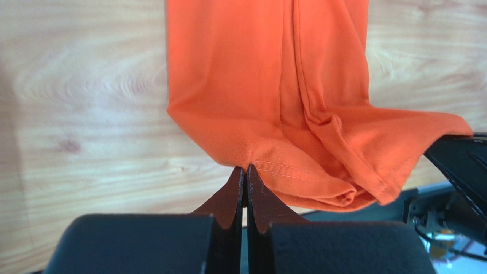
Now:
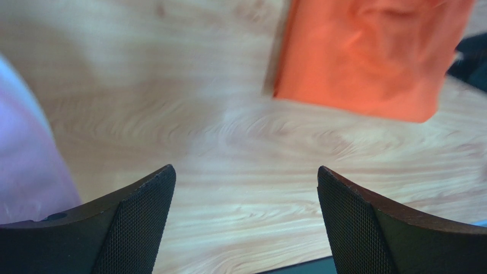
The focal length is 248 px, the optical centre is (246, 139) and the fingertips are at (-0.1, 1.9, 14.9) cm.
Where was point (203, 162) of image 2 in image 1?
[111, 113]
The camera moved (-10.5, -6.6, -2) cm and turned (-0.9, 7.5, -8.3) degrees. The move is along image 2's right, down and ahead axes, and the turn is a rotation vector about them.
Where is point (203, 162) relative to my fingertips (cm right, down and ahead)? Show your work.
In image 1: (111, 113)
Lens distortion: small
Without the rotation = (111, 113) rotated by (0.9, -7.5, 8.3) degrees = (71, 83)
Parallax in x = 71 − 203 = -132 px
Pixels from centre = 71 − 246 = -175 px
Depth = (focal length × move right − pixels from centre × move ahead) / parallax = (248 × (-10.5) − (-175) × (-2)) / (-132) = (-2604 − 350) / (-132) = -2954 / (-132) = 22.4 cm
Right of the camera = (x − centre x) × depth / focal length = (203 − 246) × 22.4 / 248 = -3.9 cm
Down from the camera = (y − centre y) × depth / focal length = (162 − 139) × 22.4 / 248 = 2.1 cm
Offset = (right, down, depth) − fingertips = (-3.9, 2.1, 22.4) − (-0.1, 1.9, 14.9) = (-3.8, 0.2, 7.5) cm
Is that point where the fingertips would close? no
